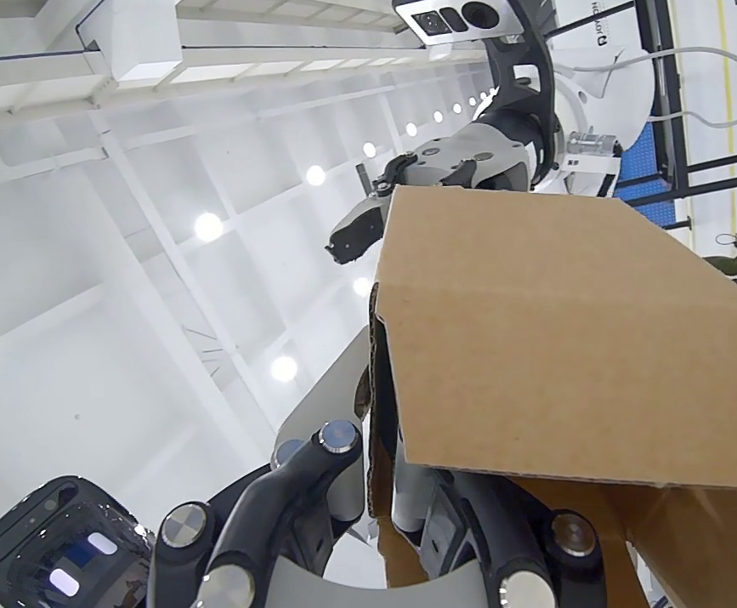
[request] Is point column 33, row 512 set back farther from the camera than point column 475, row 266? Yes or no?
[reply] yes
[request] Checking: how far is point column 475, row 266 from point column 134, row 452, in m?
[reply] 3.99 metres
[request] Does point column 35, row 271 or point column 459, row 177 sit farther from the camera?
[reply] point column 35, row 271
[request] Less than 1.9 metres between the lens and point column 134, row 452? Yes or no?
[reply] no
